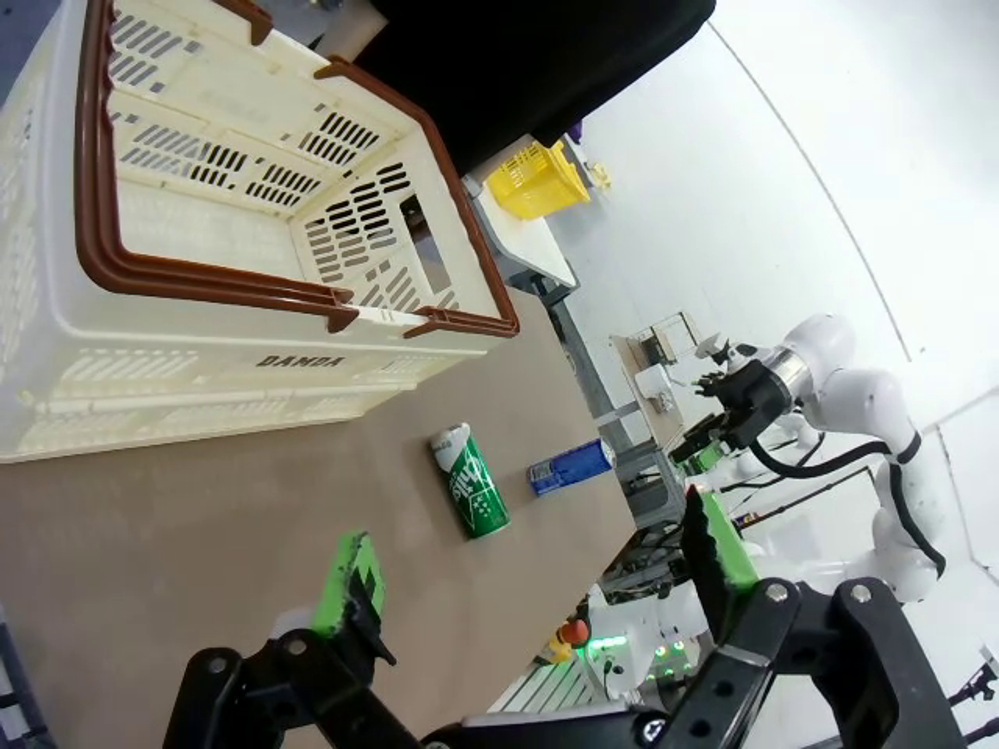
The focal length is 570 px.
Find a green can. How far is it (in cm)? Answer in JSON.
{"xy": [476, 498], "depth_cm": 64.0}
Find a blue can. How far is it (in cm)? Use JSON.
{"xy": [590, 459], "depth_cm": 82.5}
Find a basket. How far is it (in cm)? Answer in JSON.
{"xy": [536, 183], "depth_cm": 156.3}
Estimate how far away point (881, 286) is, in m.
3.74
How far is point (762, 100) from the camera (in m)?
3.96
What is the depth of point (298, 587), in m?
0.42
